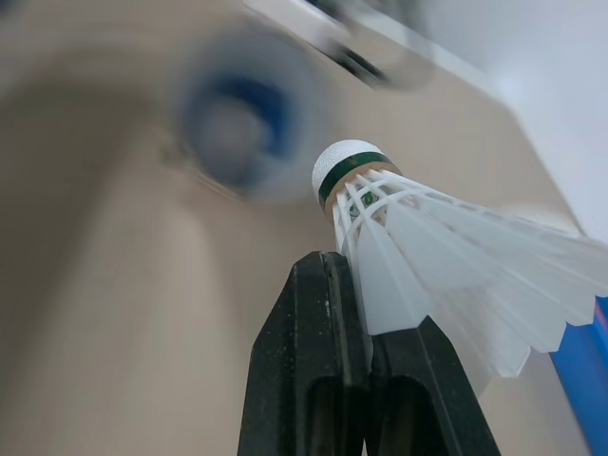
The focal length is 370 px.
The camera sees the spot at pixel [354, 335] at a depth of 63 millimetres.
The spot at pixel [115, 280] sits 209 millimetres from the camera.
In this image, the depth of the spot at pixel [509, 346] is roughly 85 millimetres.
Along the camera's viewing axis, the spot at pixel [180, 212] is 254 millimetres out.
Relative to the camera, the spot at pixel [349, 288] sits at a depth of 71 millimetres.
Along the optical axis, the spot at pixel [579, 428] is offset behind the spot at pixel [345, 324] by 268 millimetres.
